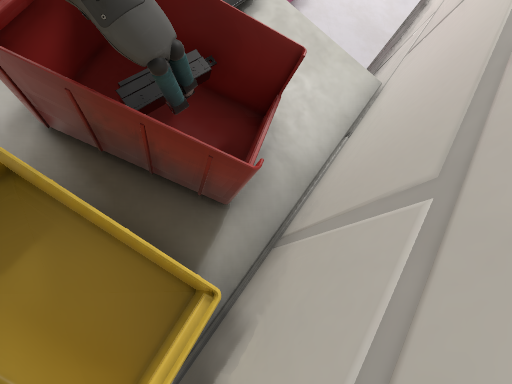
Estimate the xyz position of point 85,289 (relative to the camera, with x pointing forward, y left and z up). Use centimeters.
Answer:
(25.7, 16.3, -9.3)

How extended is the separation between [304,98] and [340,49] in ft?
0.47

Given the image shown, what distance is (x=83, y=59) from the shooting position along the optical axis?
317mm

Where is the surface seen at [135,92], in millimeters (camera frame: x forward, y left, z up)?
(249, 112, 92)

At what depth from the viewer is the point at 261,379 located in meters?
0.13

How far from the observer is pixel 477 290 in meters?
0.07

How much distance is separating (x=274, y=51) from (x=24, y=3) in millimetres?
216

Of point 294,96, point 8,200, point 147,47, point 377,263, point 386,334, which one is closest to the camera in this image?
point 386,334

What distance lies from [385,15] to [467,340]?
0.98 meters

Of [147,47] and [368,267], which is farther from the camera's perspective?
[147,47]

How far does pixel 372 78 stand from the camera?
47.4 cm

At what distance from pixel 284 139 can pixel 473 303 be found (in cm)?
32.7

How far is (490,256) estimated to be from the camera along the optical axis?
0.08 metres

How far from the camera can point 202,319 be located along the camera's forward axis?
0.17m

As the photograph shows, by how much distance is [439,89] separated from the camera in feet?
0.70

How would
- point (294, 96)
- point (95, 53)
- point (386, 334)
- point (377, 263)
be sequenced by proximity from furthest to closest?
1. point (294, 96)
2. point (95, 53)
3. point (377, 263)
4. point (386, 334)

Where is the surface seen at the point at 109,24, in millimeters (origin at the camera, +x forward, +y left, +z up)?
(171, 93, 107)

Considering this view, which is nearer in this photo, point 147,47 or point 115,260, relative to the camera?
point 147,47

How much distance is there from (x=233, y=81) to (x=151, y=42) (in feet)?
0.55

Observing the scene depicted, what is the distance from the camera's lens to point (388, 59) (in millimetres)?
747

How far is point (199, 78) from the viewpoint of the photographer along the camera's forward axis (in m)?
0.28

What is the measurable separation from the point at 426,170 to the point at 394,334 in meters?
0.09
